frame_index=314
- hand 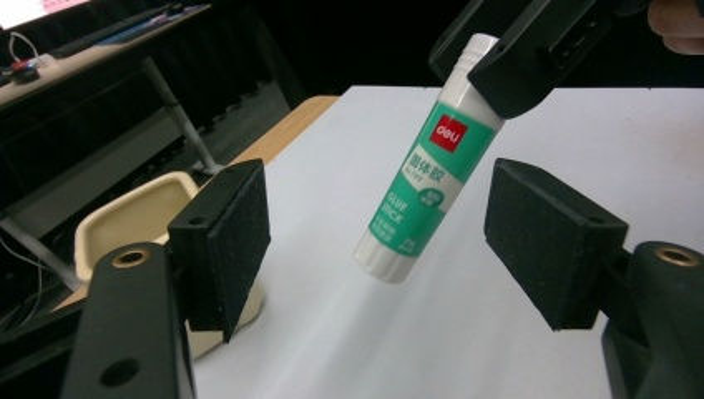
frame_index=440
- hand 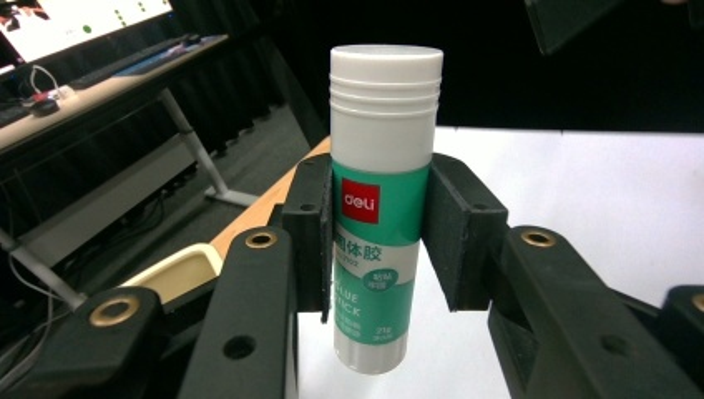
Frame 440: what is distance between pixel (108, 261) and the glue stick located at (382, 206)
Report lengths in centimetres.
approx. 197.9 cm
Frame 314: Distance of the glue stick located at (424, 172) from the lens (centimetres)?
approx. 13.1 cm
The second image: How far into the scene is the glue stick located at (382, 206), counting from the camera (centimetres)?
approx. 9.6 cm
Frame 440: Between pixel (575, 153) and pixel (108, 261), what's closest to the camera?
pixel (575, 153)
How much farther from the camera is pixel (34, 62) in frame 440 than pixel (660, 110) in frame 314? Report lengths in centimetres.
85.0 cm
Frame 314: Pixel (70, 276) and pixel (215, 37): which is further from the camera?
pixel (215, 37)
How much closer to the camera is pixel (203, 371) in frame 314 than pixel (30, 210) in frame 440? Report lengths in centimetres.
121.6 cm
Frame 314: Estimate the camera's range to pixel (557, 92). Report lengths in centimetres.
approx. 41.2 cm
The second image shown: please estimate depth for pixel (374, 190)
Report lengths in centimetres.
approx. 9.4 cm
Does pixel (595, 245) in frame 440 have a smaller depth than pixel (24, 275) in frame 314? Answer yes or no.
yes
